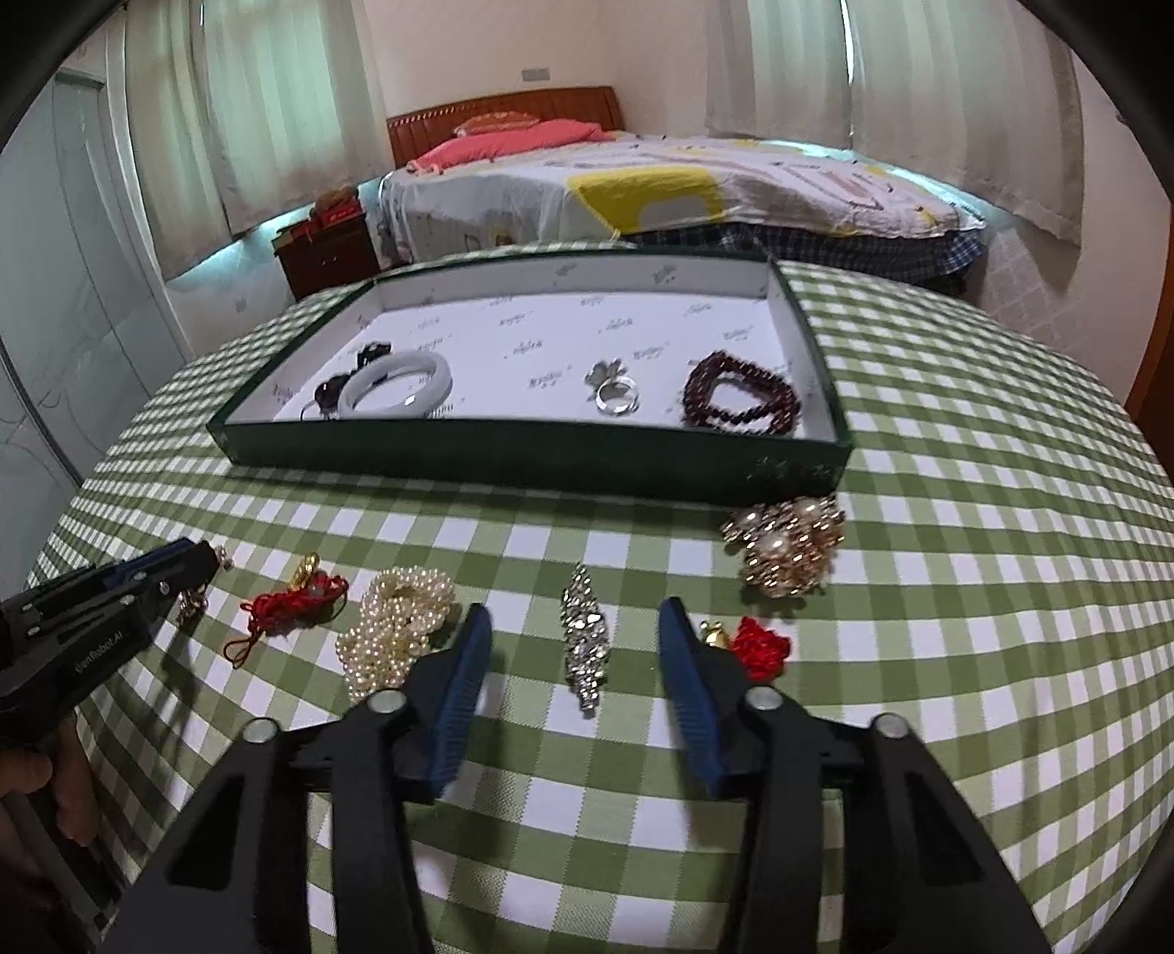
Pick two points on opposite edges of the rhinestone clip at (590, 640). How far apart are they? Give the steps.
Actual span ≈ 1.4 cm
Edge pixels: (563, 643), (610, 638)
Apparent span = √((610 − 563)² + (643 − 638)²) = 47 px
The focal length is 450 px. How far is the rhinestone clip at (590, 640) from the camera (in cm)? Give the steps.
Distance from the camera = focal length × actual span ÷ apparent span = 450 × 1.4 ÷ 47 = 13.4 cm
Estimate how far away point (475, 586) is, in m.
0.150
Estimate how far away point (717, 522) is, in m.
0.155
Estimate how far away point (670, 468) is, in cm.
15.0
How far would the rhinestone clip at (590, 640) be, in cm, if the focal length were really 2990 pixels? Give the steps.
Distance from the camera = focal length × actual span ÷ apparent span = 2990 × 1.4 ÷ 47 = 89.1 cm
